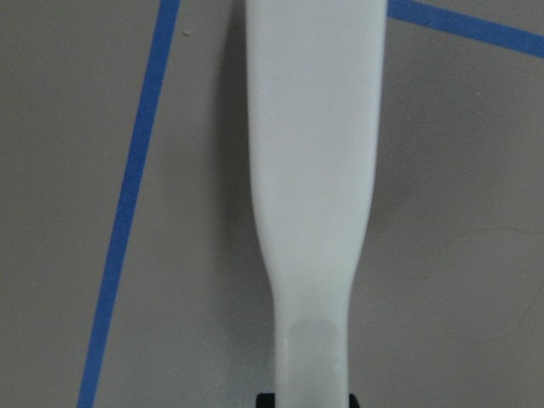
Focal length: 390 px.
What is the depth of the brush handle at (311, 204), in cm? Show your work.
True size ≈ 4.5 cm
Edge pixels: (253, 204), (369, 204)
Size in the image = 369 - 253 = 116 px
Distance from the camera = focal length * true size / size in the image = 390 * 4.5 / 116 = 15.1 cm
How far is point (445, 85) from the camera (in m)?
0.20
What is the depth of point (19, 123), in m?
0.22
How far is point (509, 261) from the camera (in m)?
0.22
